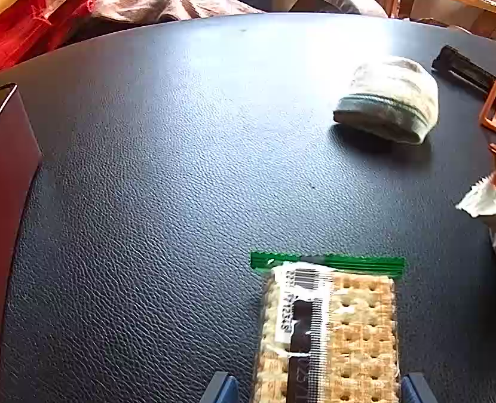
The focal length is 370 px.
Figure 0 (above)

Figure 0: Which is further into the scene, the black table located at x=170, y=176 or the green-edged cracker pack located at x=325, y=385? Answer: the black table
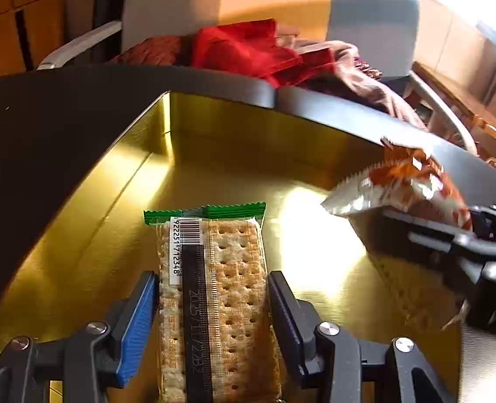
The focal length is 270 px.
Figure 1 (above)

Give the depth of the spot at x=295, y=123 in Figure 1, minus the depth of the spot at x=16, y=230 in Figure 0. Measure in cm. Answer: 7.5cm
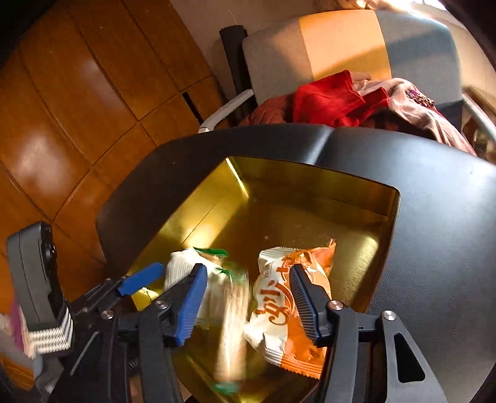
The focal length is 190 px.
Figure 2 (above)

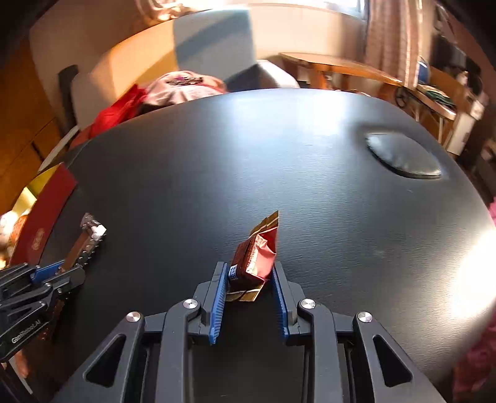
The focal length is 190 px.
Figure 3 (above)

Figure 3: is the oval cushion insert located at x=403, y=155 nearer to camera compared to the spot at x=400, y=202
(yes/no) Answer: no
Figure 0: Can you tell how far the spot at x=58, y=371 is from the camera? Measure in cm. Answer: 12.4cm
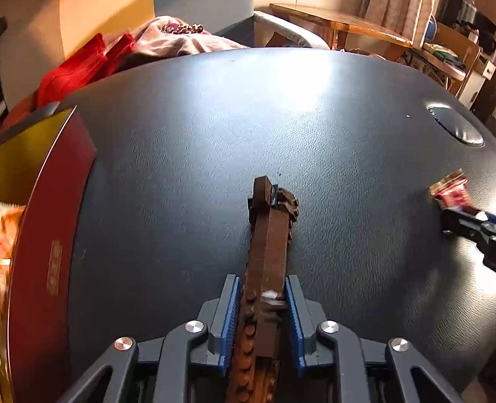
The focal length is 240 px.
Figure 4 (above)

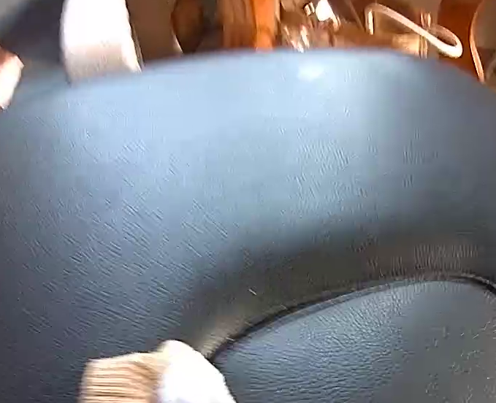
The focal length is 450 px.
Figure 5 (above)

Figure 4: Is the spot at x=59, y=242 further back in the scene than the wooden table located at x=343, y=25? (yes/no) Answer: no
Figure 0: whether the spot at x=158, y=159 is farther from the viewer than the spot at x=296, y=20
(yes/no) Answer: no
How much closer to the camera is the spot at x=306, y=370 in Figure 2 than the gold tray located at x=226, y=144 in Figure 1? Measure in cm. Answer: 18.3cm
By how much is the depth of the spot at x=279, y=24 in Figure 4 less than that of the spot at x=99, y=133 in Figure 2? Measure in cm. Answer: 13.7cm
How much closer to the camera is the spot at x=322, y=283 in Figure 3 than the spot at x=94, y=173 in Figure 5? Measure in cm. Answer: 11.7cm
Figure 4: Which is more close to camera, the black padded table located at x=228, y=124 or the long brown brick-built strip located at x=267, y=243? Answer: the long brown brick-built strip
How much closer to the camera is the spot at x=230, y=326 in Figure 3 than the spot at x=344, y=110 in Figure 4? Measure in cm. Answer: 14.0cm
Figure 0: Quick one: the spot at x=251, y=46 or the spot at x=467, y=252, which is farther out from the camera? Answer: the spot at x=251, y=46
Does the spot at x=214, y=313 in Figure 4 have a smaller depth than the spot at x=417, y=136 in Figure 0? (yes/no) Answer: yes
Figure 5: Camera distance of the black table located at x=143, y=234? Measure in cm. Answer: 20.6cm
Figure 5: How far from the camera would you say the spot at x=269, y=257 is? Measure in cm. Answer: 19.6cm
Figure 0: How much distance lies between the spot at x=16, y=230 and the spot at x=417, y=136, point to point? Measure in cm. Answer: 24.3cm
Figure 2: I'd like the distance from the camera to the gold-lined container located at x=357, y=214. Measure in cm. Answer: 21.5cm
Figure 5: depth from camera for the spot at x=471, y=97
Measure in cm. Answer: 30.1cm
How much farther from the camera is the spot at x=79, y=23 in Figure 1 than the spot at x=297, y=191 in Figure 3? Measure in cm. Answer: 77.9cm
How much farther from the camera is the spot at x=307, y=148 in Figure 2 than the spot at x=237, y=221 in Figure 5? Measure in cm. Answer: 13.8cm
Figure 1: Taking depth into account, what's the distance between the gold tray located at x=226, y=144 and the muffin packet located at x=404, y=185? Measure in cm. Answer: 19.7cm
